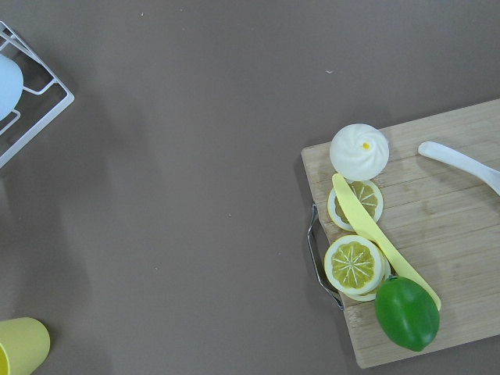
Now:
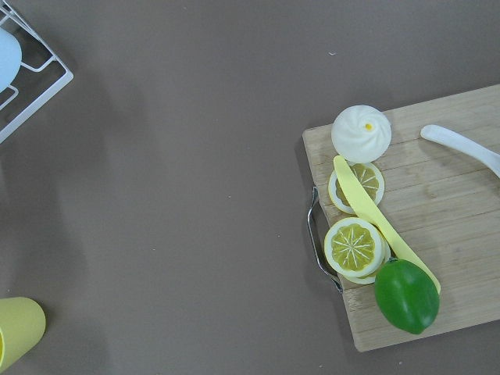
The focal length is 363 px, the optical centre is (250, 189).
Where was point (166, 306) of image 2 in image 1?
[169, 325]
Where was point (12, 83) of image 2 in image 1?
[15, 108]
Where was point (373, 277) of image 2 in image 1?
[373, 294]
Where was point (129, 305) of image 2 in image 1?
[132, 324]
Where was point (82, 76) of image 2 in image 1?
[83, 98]
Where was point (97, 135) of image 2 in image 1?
[98, 156]
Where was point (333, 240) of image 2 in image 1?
[334, 258]
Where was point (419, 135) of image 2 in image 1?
[417, 152]
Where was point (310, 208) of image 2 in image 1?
[310, 226]
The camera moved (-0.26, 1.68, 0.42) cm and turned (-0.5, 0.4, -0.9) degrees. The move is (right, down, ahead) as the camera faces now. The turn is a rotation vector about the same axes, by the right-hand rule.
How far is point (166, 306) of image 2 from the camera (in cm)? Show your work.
Same point in image 1: (169, 325)
Lens distortion: small
Corrected for the turn = (169, 325) rotated by (0.5, -0.4, 0.9) degrees = (165, 320)
Shift in y = 320 - 306 = 14 px
Pixels from centre = 320 - 189 = 131 px
Depth = (focal length * move down - pixels from centre * move ahead) / shift = (363 * 1.68 - 131 * 0.42) / 14 = (609.84 - 55.02) / 14 = 554.82 / 14 = 39.6 cm
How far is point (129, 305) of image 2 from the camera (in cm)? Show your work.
Same point in image 1: (132, 324)
Lens distortion: small
Corrected for the turn = (132, 324) rotated by (0.5, -0.4, 0.9) degrees = (127, 319)
Shift in y = 319 - 305 = 14 px
Pixels from centre = 319 - 189 = 130 px
Depth = (focal length * move down - pixels from centre * move ahead) / shift = (363 * 1.68 - 130 * 0.42) / 14 = (609.84 - 54.6) / 14 = 555.24 / 14 = 39.7 cm
